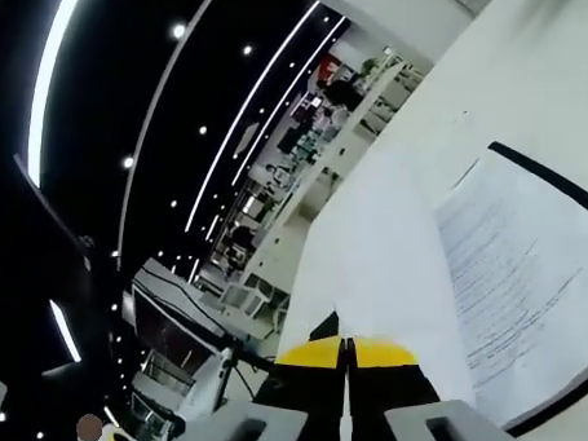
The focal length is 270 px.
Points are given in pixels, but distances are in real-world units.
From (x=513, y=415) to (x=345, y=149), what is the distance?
7.772 ft

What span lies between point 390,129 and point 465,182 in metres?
0.663

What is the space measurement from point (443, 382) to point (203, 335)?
0.508 m

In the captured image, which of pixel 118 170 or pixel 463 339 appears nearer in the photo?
pixel 463 339

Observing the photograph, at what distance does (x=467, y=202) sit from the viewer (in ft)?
0.923

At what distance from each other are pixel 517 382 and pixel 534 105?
34.0 cm

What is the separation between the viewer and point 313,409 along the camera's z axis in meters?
0.063

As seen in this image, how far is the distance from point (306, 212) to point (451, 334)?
125.49 inches

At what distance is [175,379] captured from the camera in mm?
4621

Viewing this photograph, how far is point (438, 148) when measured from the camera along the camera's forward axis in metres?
0.458

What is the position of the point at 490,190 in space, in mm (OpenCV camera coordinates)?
(219, -35, 249)

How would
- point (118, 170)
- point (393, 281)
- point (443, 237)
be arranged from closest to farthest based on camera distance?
1. point (443, 237)
2. point (393, 281)
3. point (118, 170)

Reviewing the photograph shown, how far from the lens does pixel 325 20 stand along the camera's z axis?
5303 millimetres

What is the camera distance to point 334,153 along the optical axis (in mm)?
2470

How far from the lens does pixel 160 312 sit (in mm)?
510

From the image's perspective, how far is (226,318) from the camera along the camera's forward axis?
3.490 metres

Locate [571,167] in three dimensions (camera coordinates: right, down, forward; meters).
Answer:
(0.253, -0.052, 0.150)

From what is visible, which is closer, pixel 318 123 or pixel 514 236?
pixel 514 236

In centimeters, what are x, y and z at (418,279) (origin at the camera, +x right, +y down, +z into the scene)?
(14.9, 7.3, 30.2)

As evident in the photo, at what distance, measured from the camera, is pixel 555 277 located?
4.90 inches

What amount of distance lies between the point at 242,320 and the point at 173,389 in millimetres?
3304

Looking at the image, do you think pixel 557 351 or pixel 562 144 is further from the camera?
pixel 562 144

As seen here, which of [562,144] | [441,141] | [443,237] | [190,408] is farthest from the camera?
[190,408]
